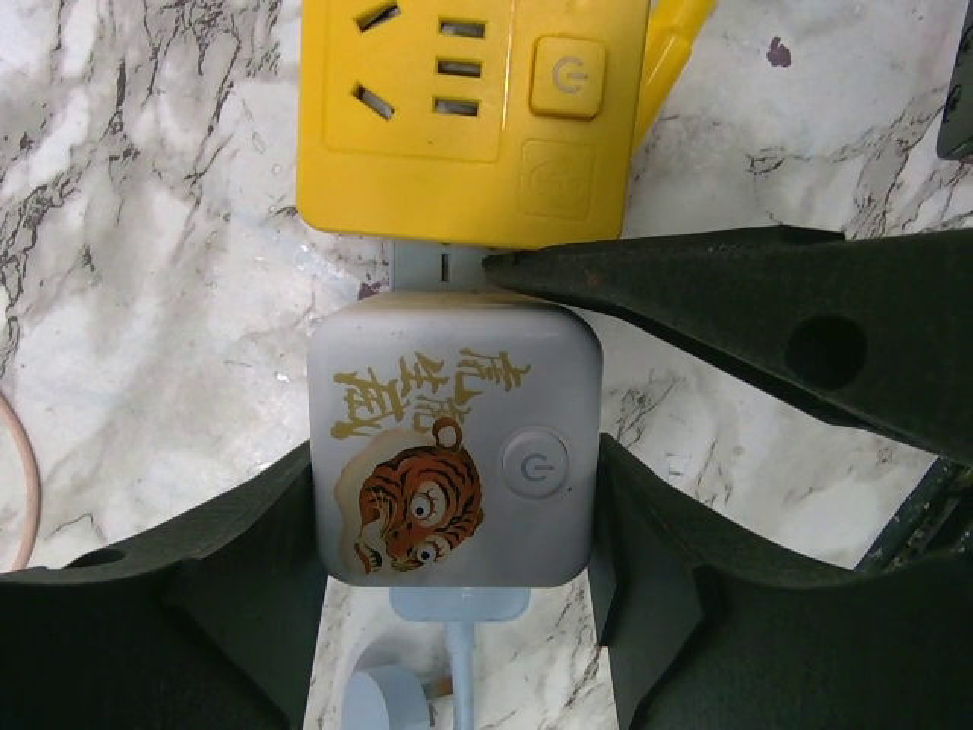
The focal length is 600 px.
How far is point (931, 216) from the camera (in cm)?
20.5
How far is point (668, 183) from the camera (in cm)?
19.4
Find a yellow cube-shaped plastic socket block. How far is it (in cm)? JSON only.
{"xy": [472, 122], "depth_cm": 10.3}
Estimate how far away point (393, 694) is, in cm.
19.2
